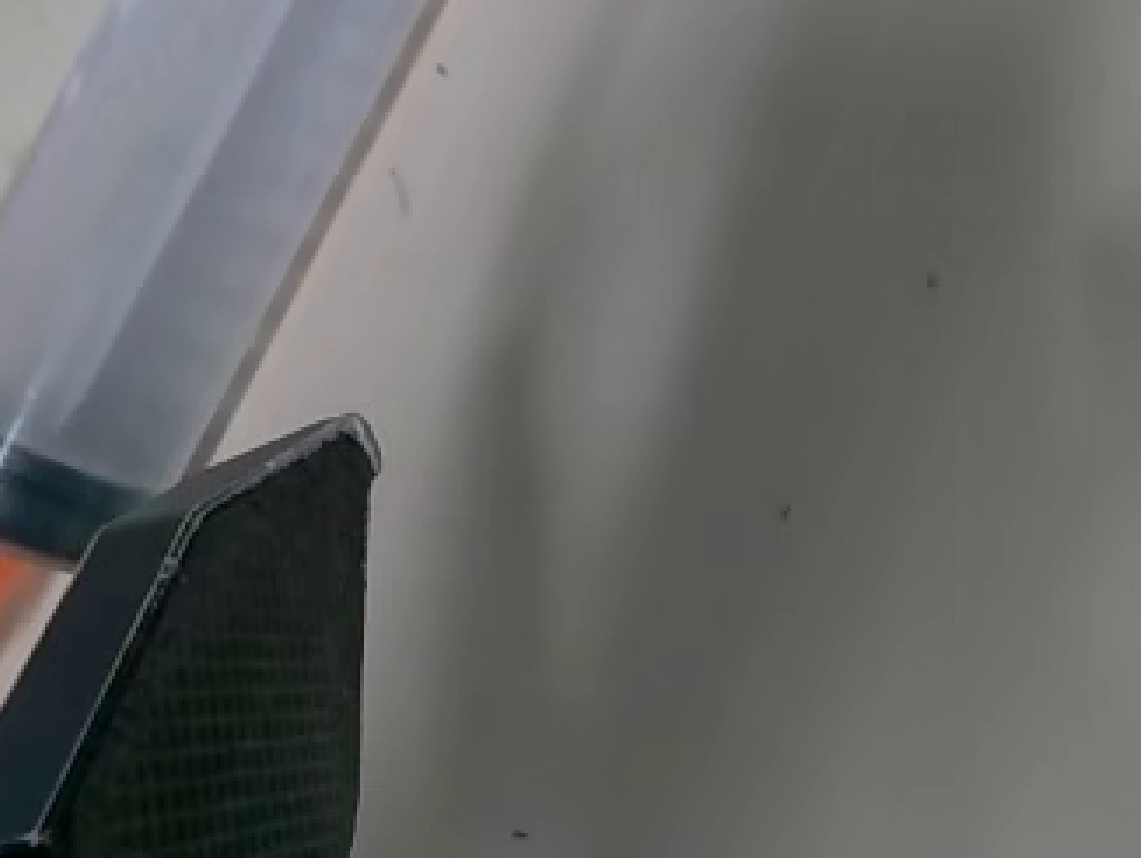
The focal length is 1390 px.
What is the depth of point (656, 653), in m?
0.163
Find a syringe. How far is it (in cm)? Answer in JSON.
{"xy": [110, 309], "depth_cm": 17.4}
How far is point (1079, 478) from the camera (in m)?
0.160
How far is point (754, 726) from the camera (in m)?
0.159
